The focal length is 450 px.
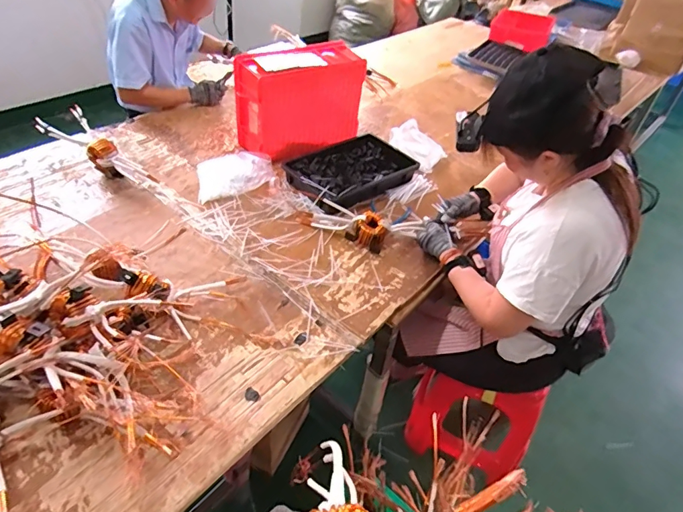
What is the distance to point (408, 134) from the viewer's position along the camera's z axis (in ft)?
4.918

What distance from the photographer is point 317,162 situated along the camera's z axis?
1386 millimetres

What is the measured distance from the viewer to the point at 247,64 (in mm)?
1277

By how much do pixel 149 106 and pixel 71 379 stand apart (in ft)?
3.957

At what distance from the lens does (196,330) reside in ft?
3.087

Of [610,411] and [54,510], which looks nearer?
[54,510]

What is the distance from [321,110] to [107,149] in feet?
2.072

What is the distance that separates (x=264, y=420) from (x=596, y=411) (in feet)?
4.695

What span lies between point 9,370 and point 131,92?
46.88 inches

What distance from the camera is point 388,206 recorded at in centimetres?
132.2

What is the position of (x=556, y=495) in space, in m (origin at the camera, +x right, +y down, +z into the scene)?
(0.665, 0.742, 1.388)

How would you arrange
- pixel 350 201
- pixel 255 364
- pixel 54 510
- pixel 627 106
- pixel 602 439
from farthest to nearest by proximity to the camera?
pixel 627 106
pixel 602 439
pixel 350 201
pixel 255 364
pixel 54 510

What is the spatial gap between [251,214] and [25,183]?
0.649 meters

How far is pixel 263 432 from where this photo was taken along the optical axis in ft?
2.612

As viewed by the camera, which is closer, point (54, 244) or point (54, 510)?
point (54, 510)

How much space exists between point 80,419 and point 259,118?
0.905 m

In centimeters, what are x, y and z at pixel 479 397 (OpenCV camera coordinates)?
(39.9, 40.9, 129.8)

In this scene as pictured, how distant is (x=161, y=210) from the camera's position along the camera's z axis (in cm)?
122.7

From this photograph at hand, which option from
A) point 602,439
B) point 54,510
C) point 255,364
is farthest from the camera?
point 602,439

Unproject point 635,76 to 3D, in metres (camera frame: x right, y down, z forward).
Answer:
(1.495, -0.916, 2.280)

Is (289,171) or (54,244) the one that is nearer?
(54,244)

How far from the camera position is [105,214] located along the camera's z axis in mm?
1190

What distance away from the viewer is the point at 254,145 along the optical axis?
1.422 m
